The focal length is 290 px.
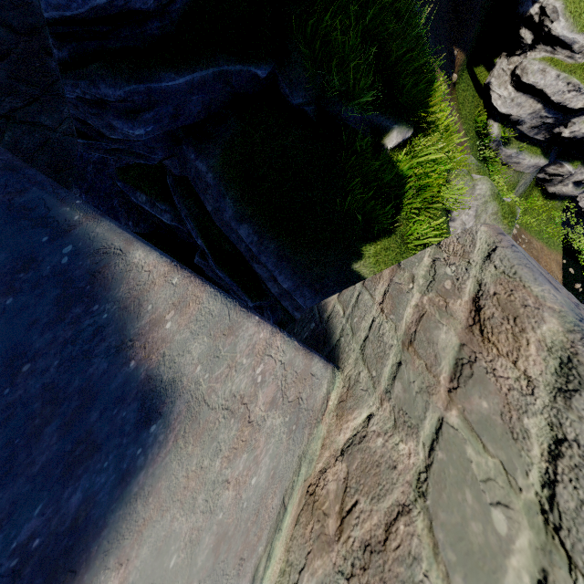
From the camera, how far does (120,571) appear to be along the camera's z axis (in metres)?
0.68

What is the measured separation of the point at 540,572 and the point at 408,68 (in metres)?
6.77

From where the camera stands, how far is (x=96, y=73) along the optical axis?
3951 millimetres

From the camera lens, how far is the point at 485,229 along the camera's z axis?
948 millimetres

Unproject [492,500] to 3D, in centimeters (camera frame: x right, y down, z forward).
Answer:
(34, 36, 50)

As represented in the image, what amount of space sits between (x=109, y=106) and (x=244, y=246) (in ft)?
9.22

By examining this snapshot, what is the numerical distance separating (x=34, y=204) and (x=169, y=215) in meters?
8.90

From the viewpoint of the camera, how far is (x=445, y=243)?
107 cm

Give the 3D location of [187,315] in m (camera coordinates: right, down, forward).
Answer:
(-0.33, 0.07, 0.92)

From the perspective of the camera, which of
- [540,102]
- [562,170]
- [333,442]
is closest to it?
[333,442]

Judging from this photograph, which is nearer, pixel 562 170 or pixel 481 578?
pixel 481 578

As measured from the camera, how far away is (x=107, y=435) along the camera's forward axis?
0.75 m

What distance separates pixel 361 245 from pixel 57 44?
515 centimetres

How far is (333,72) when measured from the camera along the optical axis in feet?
16.7

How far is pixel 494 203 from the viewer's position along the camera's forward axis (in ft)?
28.9

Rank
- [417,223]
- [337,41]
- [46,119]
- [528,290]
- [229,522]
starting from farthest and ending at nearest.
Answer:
[417,223] > [337,41] > [46,119] > [229,522] > [528,290]

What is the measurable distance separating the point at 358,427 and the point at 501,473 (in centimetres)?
42

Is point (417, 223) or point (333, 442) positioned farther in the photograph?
point (417, 223)

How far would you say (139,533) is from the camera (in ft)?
2.35

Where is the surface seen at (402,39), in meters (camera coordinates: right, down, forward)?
(1.91, -4.35, 5.03)

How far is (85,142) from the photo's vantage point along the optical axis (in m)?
5.19

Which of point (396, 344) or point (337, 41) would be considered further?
point (337, 41)

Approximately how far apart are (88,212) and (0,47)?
694mm
